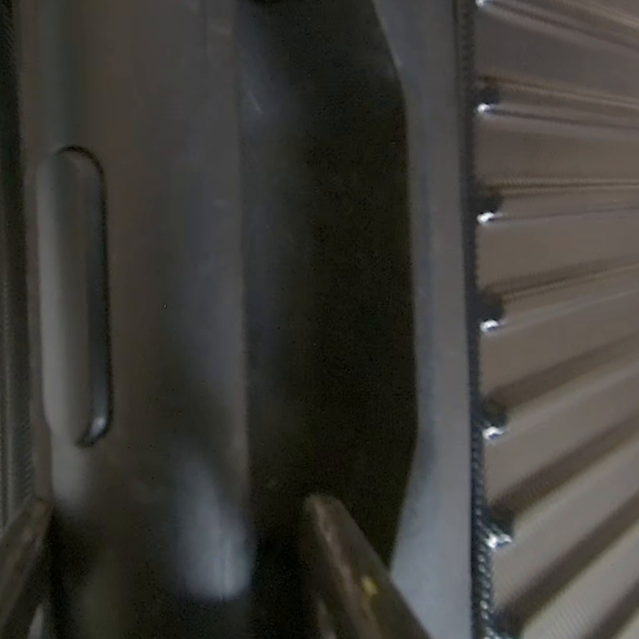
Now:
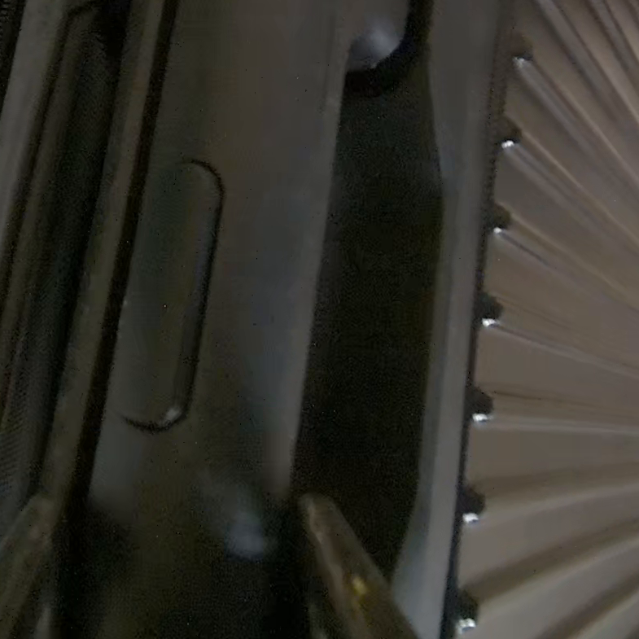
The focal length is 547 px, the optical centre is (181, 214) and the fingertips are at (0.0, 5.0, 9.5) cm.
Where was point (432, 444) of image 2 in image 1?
[428, 372]
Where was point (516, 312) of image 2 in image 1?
[527, 194]
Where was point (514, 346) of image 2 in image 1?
[529, 230]
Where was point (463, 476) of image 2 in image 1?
[477, 393]
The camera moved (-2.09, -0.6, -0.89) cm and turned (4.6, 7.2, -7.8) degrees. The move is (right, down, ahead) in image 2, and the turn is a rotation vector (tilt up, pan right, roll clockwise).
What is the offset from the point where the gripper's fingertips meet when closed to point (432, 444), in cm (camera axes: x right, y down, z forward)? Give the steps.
Same point in image 1: (428, 372)
Lens distortion: small
With the camera's turn undone = (428, 372) rotated by (-4.6, -7.2, 7.8) degrees = (329, 440)
Parallax in x = 329 - 432 = -103 px
Pixels from centre = 329 - 181 = 148 px
Depth = (focal length · move right - pixels from centre · move ahead) / parallax = (547 · (-2.09) - 148 · (-0.89)) / (-103) = (-1143.23 - (-131.72)) / (-103) = -1011.51 / (-103) = 9.8 cm
Right of the camera ≈ 4.5 cm
Down from the camera ≈ 3.9 cm
Offset = (right, down, depth) - fingertips = (4.5, 3.9, 9.8) - (0.0, 5.0, 9.5) = (4.5, -1.1, 0.3) cm
Between the fingers? maybe
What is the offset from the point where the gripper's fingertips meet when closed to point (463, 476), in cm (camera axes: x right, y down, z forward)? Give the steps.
Same point in image 1: (477, 393)
Lens distortion: small
With the camera's turn undone = (477, 393) rotated by (-4.6, -7.2, 7.8) degrees = (373, 465)
Parallax in x = 373 - 463 = -90 px
Pixels from centre = 373 - 181 = 192 px
Depth = (focal length · move right - pixels from centre · move ahead) / parallax = (547 · (-2.09) - 192 · (-0.89)) / (-90) = (-1143.23 - (-170.88)) / (-90) = -972.35 / (-90) = 10.8 cm
Right of the camera ≈ 5.6 cm
Down from the camera ≈ 4.9 cm
Offset = (right, down, depth) - fingertips = (5.6, 4.9, 10.8) - (0.0, 5.0, 9.5) = (5.6, -0.1, 1.3) cm
Between the fingers? no
